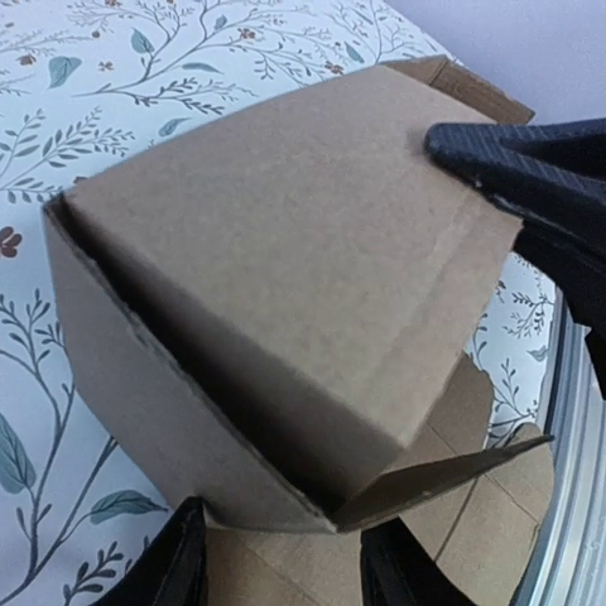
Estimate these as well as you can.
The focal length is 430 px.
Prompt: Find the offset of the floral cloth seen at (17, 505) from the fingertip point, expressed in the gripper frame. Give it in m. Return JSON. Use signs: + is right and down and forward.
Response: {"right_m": -0.091, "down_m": 0.026, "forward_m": 0.012}

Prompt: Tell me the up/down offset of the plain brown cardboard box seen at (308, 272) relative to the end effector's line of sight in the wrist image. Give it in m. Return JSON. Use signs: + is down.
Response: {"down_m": -0.067}

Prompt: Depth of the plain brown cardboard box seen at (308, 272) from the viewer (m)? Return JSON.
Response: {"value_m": 0.053}

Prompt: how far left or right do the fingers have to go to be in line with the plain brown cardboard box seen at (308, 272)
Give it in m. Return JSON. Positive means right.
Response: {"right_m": 0.003}

